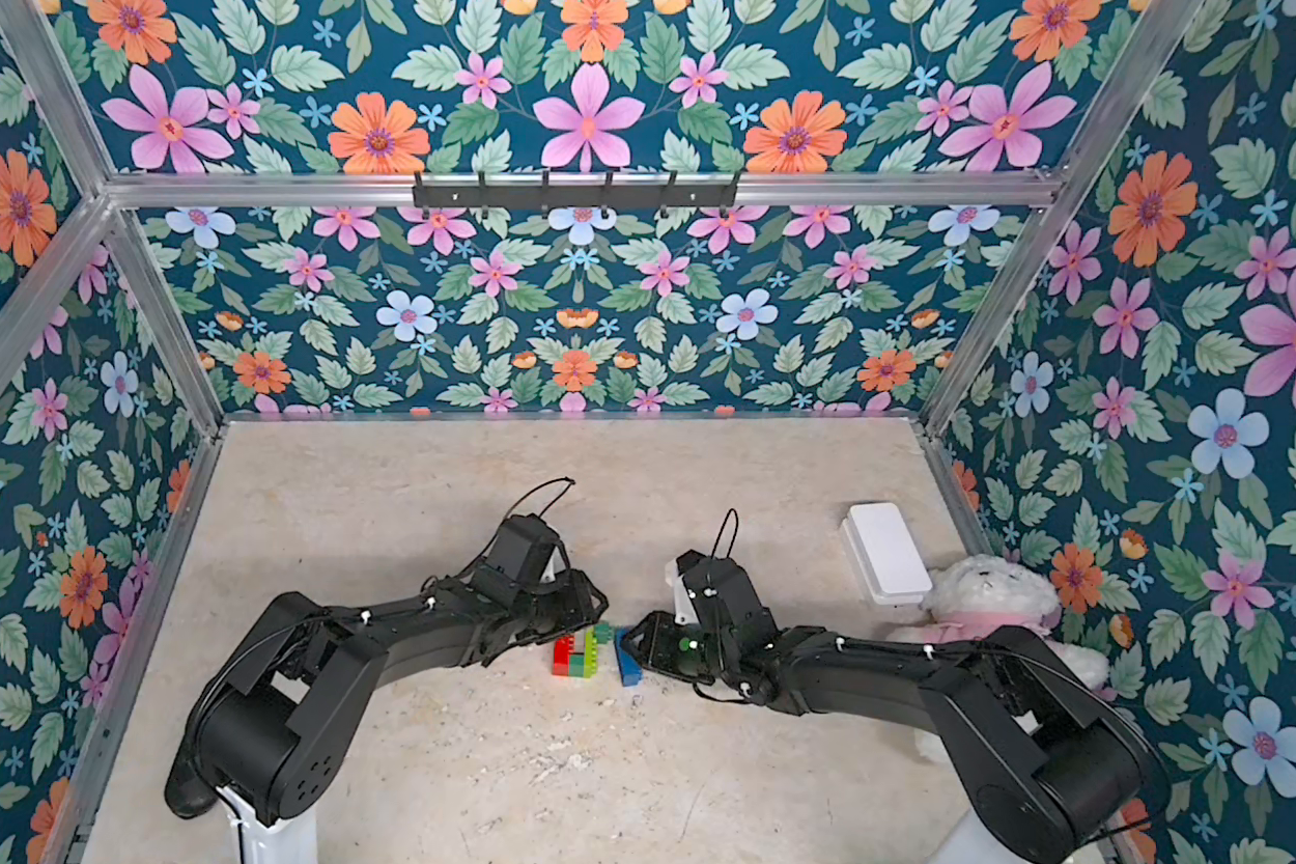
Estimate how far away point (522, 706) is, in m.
0.92
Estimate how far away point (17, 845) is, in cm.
83.3
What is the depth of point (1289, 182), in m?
0.69
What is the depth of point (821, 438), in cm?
121.1
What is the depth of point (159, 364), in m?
1.12
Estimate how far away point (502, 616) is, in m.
0.73
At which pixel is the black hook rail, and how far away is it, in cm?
(424, 196), 92.9 cm
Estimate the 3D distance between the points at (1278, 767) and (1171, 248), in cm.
52.6
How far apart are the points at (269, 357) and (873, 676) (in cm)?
95.7
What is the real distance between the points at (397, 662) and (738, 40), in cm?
74.3
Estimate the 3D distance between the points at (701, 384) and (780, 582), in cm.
35.4
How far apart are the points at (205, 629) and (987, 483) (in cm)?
113.5
